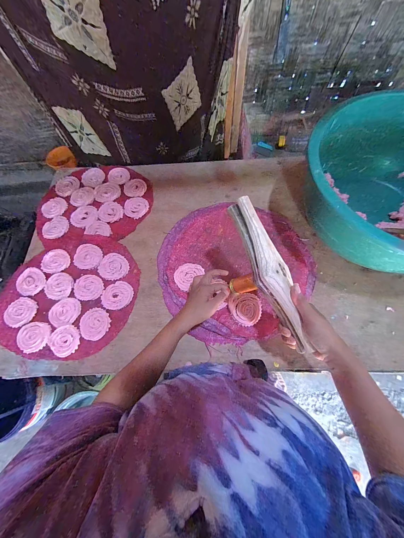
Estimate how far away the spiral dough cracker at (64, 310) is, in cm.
52.5
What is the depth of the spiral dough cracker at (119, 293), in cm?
54.0
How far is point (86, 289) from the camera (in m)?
0.546
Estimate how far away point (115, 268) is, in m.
0.569
